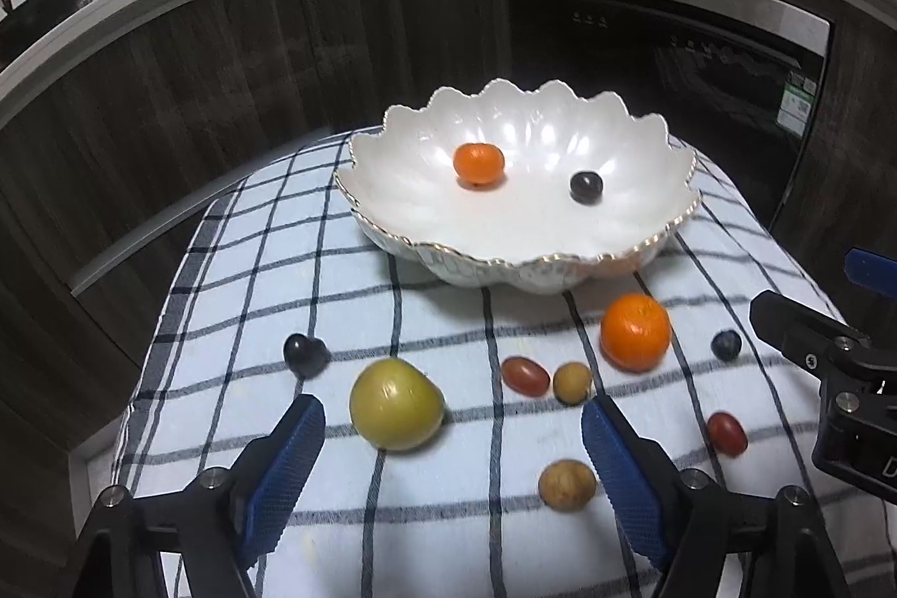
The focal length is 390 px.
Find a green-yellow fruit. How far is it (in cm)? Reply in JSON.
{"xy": [396, 404], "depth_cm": 17.8}
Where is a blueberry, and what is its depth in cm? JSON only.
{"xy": [726, 344], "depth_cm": 20.7}
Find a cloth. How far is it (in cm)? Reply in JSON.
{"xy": [456, 563], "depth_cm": 15.6}
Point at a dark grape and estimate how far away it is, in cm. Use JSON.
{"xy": [586, 187], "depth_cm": 30.9}
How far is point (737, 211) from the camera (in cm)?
30.0
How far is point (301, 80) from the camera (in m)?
0.554
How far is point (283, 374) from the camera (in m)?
0.241
